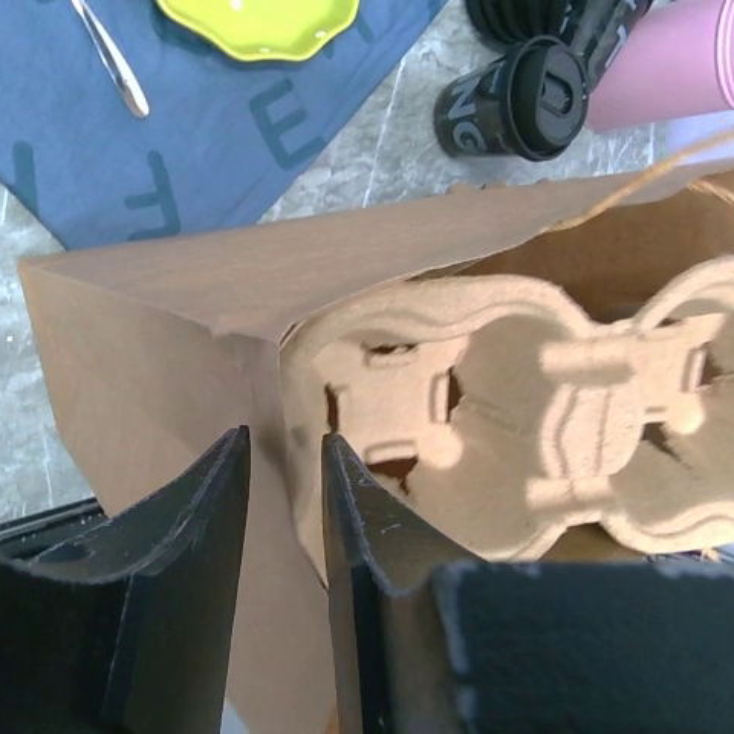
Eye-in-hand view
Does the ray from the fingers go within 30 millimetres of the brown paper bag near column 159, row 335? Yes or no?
No.
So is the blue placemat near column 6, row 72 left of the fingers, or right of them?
Left.
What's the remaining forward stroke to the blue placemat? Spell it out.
Two hundred sixty-one millimetres.
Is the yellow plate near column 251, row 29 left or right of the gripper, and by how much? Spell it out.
Thirty-eight millimetres to the left.
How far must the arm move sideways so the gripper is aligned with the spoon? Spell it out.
One hundred fifteen millimetres to the left.
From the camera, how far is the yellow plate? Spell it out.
Four hundred five millimetres.
